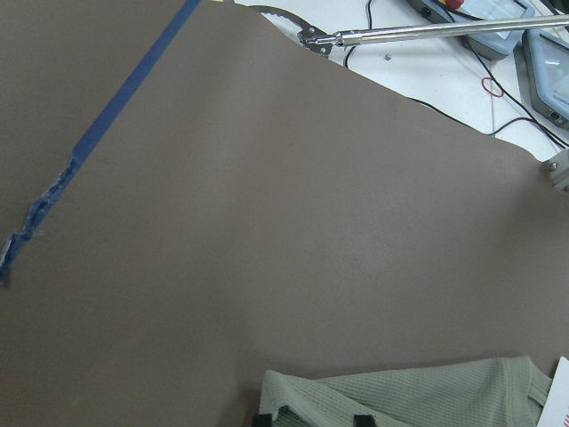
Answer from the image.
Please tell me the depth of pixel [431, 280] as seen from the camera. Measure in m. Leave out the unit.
0.29

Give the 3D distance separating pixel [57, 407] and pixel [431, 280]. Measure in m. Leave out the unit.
0.24

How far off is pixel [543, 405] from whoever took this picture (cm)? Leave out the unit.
27

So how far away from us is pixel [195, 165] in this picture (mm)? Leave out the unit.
275

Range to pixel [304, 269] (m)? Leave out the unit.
0.26

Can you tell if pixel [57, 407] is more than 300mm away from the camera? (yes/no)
No.

